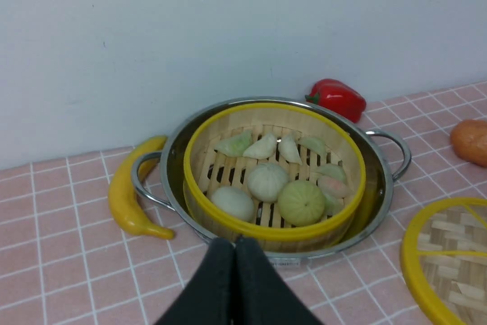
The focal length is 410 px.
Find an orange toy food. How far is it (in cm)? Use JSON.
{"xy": [482, 142], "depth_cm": 58.5}
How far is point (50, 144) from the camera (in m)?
0.56
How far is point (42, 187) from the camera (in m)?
0.54
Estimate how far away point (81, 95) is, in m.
0.53
